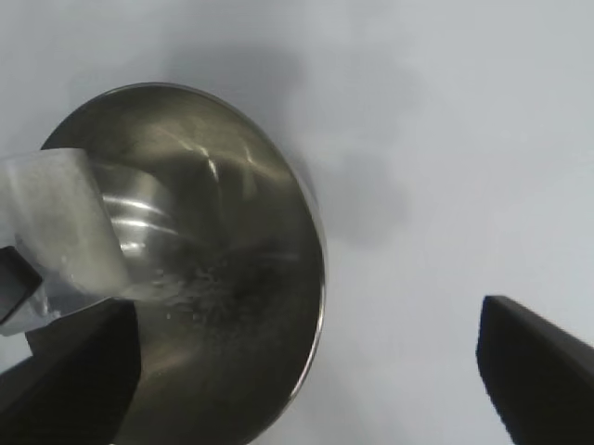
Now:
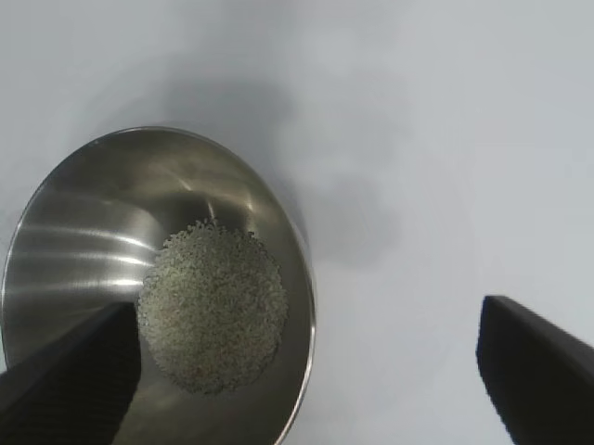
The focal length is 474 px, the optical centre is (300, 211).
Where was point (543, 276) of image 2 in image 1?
[560, 219]
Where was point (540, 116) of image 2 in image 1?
[554, 52]
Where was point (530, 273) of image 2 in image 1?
[547, 216]
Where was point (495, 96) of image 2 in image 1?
[506, 34]
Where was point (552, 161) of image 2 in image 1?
[568, 100]
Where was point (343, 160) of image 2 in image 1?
[350, 113]
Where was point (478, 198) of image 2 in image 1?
[491, 144]
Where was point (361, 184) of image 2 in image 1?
[370, 136]
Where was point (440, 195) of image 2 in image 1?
[451, 142]
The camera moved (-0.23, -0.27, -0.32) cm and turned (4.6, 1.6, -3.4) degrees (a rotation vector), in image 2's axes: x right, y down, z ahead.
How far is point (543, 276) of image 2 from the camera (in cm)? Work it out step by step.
Same point in image 1: (560, 219)
Lens distortion: small
With the camera's turn undone = (560, 219) rotated by (-4.6, -1.6, 3.4) degrees = (542, 272)
Disparity in y = 272 - 276 = -4 px, too small to triangulate
Estimated depth: about 27.5 cm
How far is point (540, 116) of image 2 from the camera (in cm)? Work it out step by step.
Same point in image 1: (554, 52)
Lens distortion: small
With the camera's turn undone = (554, 52) rotated by (-4.6, -1.6, 3.4) degrees = (539, 109)
Disparity in y = 109 - 116 = -7 px, too small to triangulate
Estimated depth: about 28.5 cm
